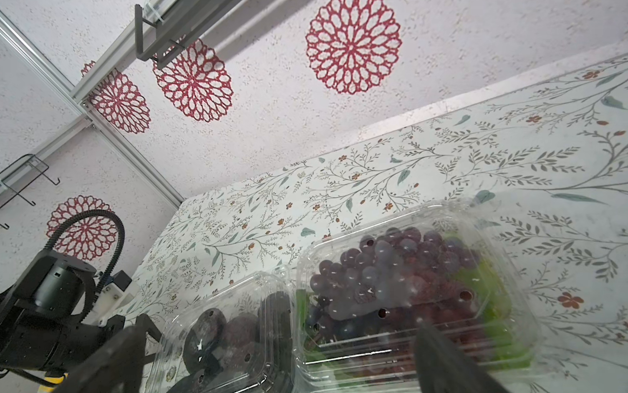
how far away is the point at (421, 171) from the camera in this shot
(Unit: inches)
18.4 inches
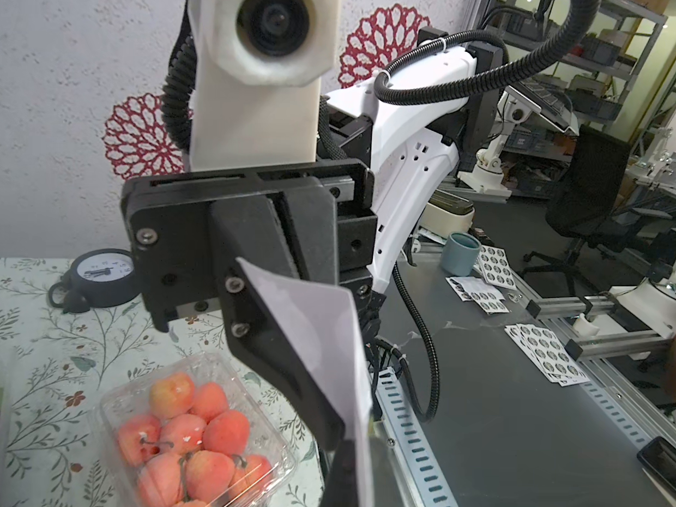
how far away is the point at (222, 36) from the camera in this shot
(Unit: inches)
3.6 inches
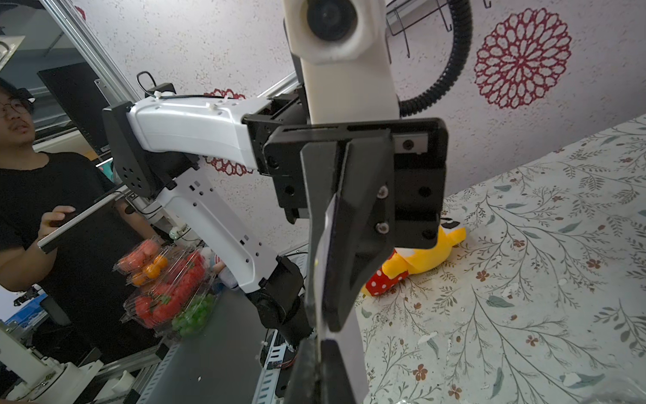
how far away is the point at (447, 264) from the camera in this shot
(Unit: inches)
19.4 inches
